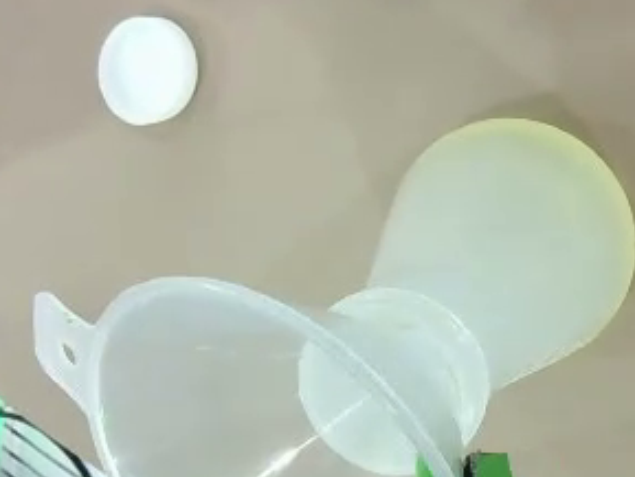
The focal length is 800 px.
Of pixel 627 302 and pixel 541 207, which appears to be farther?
pixel 627 302

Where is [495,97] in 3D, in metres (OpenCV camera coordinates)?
(0.074, -0.060, 0.326)

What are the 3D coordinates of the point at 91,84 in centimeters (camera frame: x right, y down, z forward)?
(-12.3, -8.3, 41.3)

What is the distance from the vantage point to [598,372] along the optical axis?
1.088ft

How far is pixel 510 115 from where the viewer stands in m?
0.325

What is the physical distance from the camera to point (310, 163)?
0.369m

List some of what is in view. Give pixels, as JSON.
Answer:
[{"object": "funnel", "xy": [236, 405]}]

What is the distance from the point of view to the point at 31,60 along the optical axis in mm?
428

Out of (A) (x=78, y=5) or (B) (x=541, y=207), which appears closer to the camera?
(B) (x=541, y=207)

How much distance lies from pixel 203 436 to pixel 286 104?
8.51 inches

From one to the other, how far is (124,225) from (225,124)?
0.086 m

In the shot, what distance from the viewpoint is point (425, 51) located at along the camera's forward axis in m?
0.335

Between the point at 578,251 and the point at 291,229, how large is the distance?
0.468 feet

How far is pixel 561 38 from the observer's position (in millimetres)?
309

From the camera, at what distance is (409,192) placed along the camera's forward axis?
0.334m

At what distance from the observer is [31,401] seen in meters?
0.492

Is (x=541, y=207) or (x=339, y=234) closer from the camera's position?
(x=541, y=207)

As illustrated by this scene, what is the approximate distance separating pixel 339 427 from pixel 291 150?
208 millimetres
